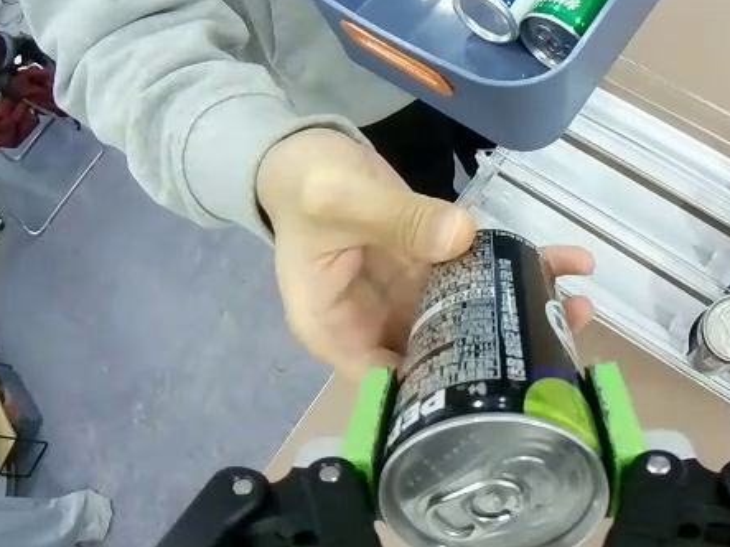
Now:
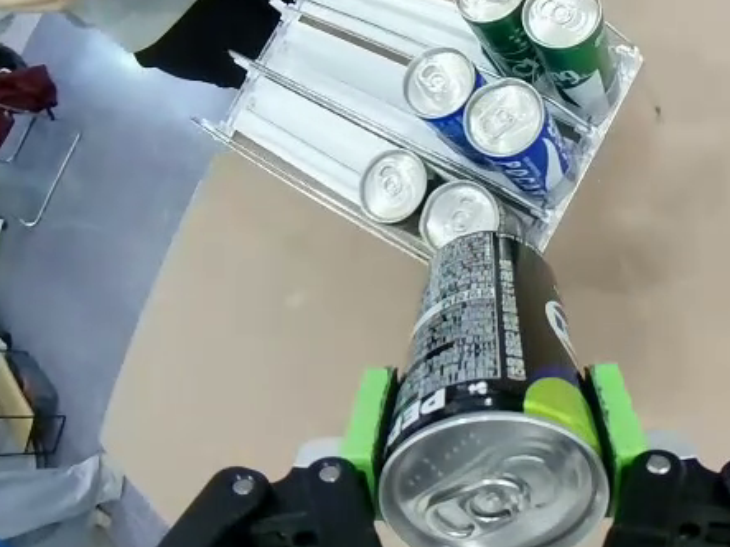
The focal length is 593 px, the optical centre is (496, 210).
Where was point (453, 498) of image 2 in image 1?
moved
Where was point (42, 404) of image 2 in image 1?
[24, 426]
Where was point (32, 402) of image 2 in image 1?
[14, 423]
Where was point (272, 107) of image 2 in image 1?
[511, 209]
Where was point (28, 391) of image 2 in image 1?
[10, 409]
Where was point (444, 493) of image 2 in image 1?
moved
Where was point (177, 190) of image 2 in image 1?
[211, 232]
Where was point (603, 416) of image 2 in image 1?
on the gripper
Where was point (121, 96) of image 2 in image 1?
hidden
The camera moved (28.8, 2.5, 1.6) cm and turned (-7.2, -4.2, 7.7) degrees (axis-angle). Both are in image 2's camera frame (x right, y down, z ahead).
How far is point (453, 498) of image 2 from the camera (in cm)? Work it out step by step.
In image 1: it moved, so can't triangulate
Depth ≈ 11.1 cm
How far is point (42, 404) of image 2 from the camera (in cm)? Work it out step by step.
In image 1: (24, 426)
Lens distortion: too large to triangulate
Depth ≈ 167.9 cm
